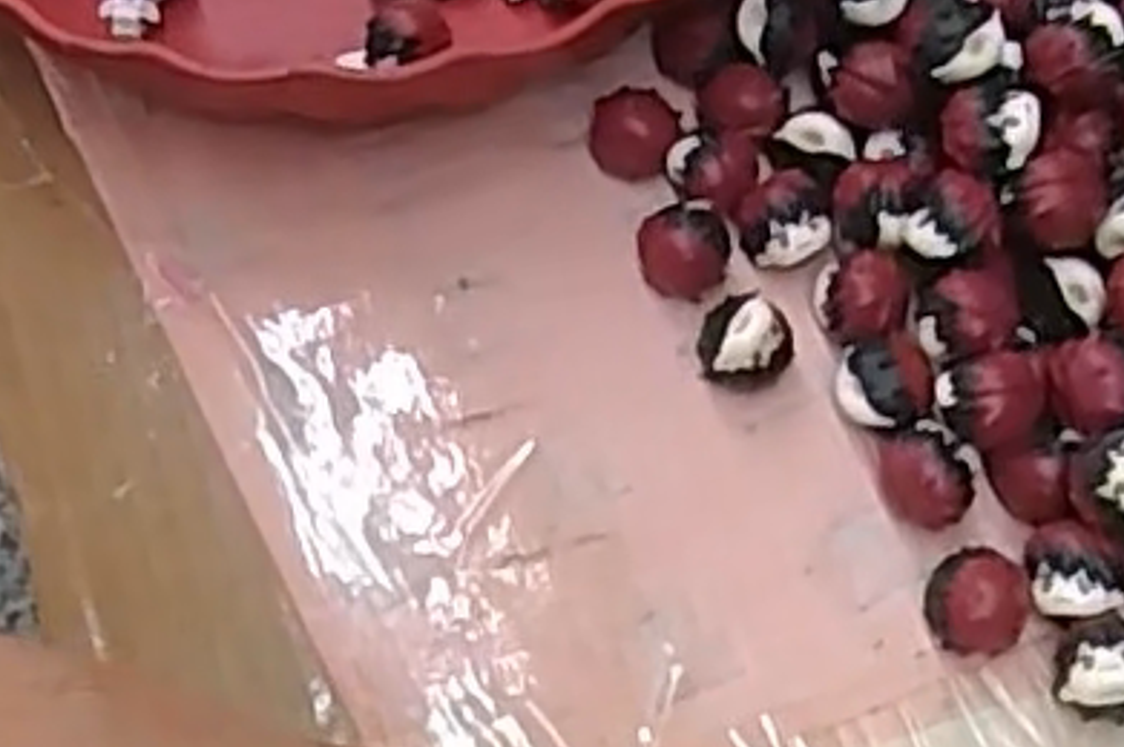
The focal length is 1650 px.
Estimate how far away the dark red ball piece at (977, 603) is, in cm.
32.1
